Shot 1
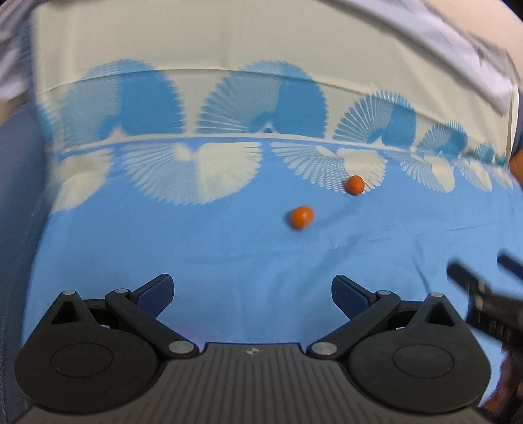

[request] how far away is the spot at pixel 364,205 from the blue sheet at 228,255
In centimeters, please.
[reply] 26.5
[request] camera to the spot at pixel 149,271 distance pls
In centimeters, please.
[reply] 30.9
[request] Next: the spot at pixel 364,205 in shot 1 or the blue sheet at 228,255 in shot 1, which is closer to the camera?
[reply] blue sheet at 228,255 in shot 1
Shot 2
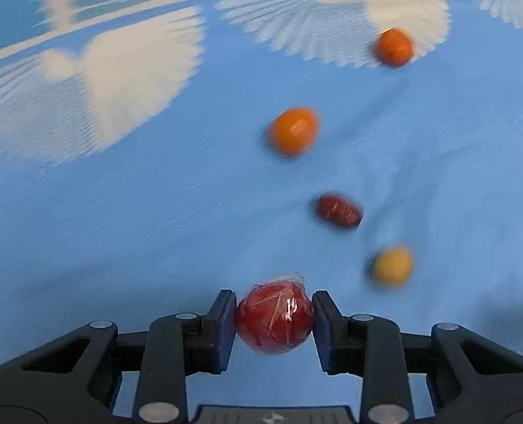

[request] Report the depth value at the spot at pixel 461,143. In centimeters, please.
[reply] 29.7
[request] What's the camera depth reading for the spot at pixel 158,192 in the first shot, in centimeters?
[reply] 39.4
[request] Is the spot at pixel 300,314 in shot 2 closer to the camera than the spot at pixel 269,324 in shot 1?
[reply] yes
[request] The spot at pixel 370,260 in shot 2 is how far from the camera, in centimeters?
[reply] 25.8
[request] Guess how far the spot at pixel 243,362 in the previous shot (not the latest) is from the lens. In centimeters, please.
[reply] 5.5
